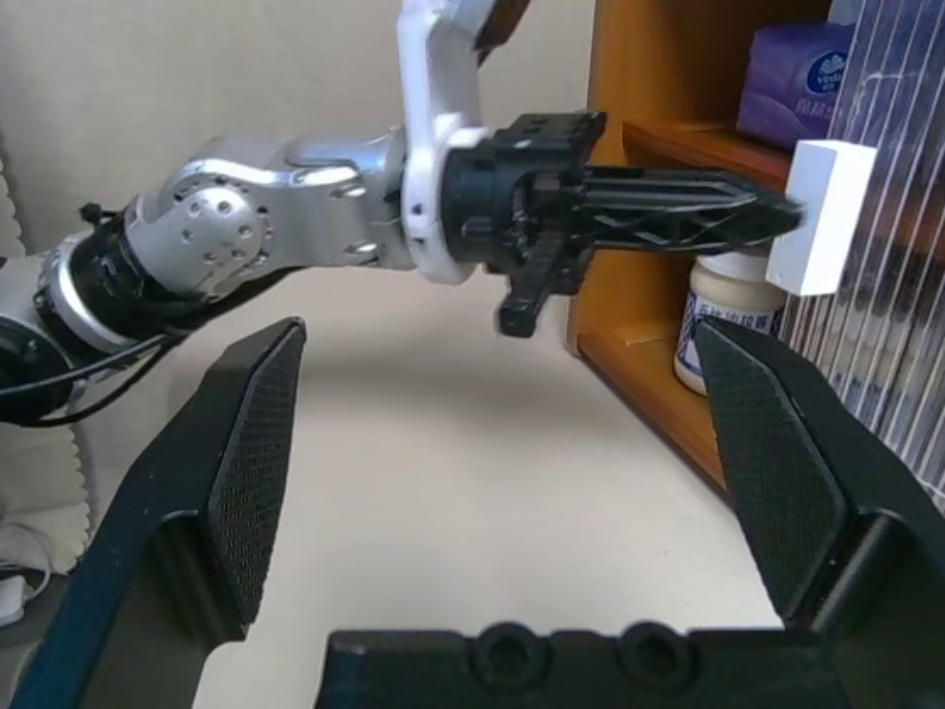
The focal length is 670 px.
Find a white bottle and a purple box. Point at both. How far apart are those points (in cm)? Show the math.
White bottle: pixel (732, 292), depth: about 32.9 cm
Purple box: pixel (796, 60), depth: about 31.4 cm
Difference in the image plane: about 11.3 cm
Depth difference = 32.9 - 31.4 = 1.5 cm
Straight-line distance = sqrt(difference in the image plane^2 + depth difference^2) = sqrt(11.3^2 + 1.5^2) = 11.4 cm
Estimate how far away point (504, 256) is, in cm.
23.7
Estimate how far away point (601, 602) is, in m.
0.282
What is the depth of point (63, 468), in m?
1.030
